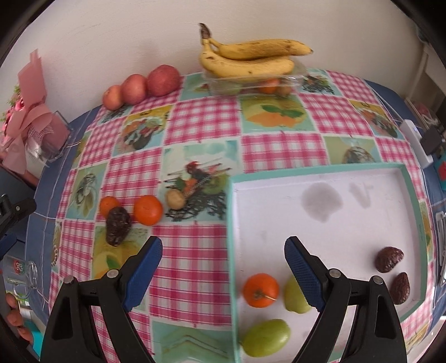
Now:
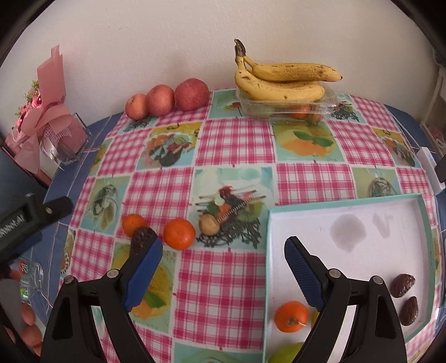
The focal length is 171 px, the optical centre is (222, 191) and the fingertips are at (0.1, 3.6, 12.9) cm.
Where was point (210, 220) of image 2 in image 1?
[175, 194]
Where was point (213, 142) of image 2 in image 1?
[181, 122]
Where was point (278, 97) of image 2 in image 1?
[242, 72]
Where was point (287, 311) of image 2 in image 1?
[254, 284]
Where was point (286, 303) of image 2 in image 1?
[254, 276]
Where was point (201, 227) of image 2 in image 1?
[168, 202]
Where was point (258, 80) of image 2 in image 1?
[223, 59]
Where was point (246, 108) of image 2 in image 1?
[213, 87]
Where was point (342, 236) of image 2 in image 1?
[314, 206]
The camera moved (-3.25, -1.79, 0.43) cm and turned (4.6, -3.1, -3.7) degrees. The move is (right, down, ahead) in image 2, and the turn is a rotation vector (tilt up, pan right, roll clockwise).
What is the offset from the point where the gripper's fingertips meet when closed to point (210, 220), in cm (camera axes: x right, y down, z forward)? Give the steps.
In image 1: (175, 194)
Lens distortion: small
Corrected for the turn = (175, 194) rotated by (-4.6, 3.1, 3.7) degrees = (184, 205)
Disparity in x = 184 - 210 = -26 px
Pixels from centre = 184 - 222 = -38 px
Depth = (focal length · move right - pixels from centre · move ahead) / disparity = (171 · (-3.25) - (-38) · 0.43) / (-26) = (-555.75 - (-16.34)) / (-26) = -539.41 / (-26) = 20.7 cm
Right of the camera = (x - centre x) · depth / focal length = (210 - 222) · 20.7 / 171 = -1.5 cm
Down from the camera = (y - centre y) · depth / focal length = (220 - 191) · 20.7 / 171 = 3.5 cm
Offset = (right, down, depth) - fingertips = (-1.5, 3.5, 20.7) - (0.1, 3.6, 12.9) = (-1.6, -0.1, 7.8) cm
Between the fingers? no
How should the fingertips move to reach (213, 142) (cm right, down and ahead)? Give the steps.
In image 1: (181, 122)
Lens distortion: too large to triangulate
Depth by eye ≈ 28.1 cm
Right of the camera ≈ -1.5 cm
Down from the camera ≈ -8.3 cm
Offset = (right, down, depth) - fingertips = (-1.5, -8.3, 28.1) - (0.1, 3.6, 12.9) = (-1.6, -11.9, 15.2) cm
Between the fingers? no
